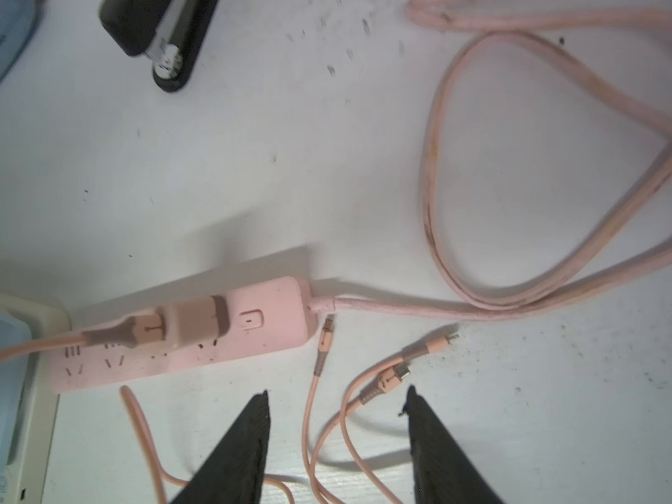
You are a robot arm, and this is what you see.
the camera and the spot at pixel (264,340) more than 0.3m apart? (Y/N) N
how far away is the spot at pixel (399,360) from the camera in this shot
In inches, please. 7.5in
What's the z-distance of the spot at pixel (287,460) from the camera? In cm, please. 20.8cm
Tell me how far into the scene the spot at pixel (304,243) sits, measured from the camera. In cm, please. 21.5cm
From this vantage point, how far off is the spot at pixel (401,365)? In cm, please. 19.0cm
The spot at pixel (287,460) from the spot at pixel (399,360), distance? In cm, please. 11.0cm
